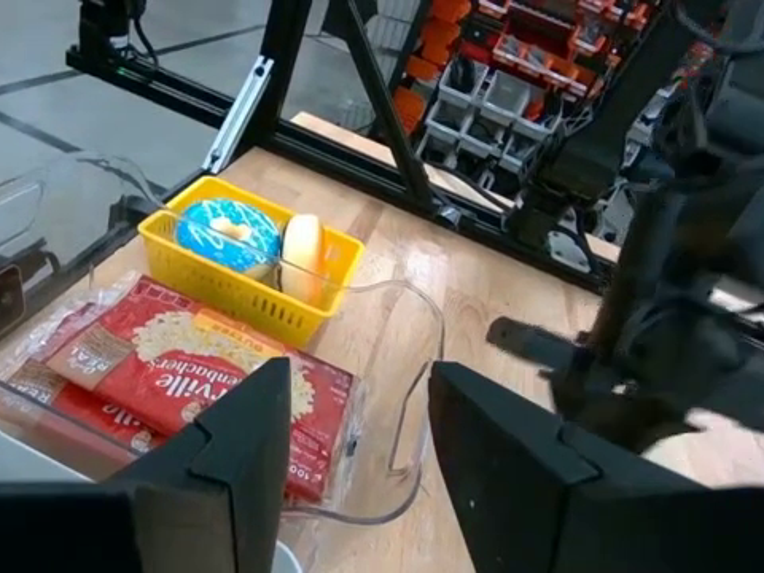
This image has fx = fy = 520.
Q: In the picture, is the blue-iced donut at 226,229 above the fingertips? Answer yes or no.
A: Yes.
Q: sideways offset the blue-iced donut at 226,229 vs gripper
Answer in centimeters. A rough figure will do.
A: My estimate is 7 centimeters left.
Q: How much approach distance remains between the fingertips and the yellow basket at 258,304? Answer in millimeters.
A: 241 millimeters ahead.
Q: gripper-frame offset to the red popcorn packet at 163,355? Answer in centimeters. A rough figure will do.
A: Shift 9 centimeters left, 8 centimeters down and 17 centimeters forward.
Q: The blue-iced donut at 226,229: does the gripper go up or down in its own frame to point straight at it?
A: To aim directly at the blue-iced donut at 226,229, the end effector must shift, in its own frame, down.
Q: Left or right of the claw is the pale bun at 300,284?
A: For the pale bun at 300,284, it's left.
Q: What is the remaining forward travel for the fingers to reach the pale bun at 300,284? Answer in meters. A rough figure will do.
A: That'd be 0.25 meters.
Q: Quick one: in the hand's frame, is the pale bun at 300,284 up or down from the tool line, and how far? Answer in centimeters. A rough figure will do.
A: The up/down offset of the pale bun at 300,284 from the tool axis, in the end effector's frame, is 7 centimeters down.
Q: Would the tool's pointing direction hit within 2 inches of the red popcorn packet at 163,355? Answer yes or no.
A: No
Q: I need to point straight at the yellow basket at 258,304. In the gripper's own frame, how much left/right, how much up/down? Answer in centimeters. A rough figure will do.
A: The alignment correction needed for the yellow basket at 258,304 in the end effector's frame is 5 centimeters left and 8 centimeters down.
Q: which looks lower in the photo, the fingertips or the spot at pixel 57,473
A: The spot at pixel 57,473 is lower in the photo.
